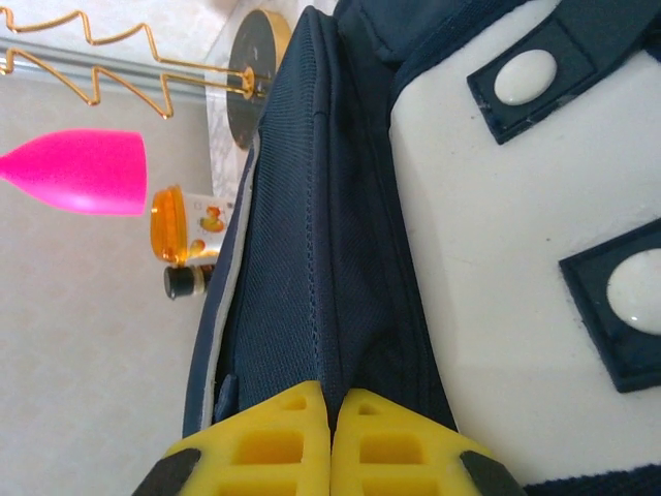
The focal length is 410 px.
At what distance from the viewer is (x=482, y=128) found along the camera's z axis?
3.69 inches

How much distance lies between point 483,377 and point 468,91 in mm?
67

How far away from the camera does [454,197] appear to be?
0.097m

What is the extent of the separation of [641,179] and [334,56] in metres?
0.094

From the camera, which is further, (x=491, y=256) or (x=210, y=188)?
(x=210, y=188)

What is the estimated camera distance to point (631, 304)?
6.4cm

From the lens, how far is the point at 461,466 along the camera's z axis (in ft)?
0.195

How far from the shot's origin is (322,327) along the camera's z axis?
0.090 meters

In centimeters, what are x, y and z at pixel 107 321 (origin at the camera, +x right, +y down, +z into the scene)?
(-34.3, 10.9, 62.2)

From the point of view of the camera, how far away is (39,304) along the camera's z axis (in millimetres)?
578

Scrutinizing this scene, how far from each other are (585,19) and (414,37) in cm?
4.7

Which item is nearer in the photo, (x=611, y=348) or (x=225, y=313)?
(x=611, y=348)

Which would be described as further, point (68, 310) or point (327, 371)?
point (68, 310)

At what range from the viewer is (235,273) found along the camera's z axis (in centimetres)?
13.6

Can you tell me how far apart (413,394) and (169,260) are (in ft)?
1.407

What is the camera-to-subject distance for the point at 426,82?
10.8 centimetres

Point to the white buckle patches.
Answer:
[525, 78]

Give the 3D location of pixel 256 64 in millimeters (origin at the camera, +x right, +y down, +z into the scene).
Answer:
(-81, -206, 447)
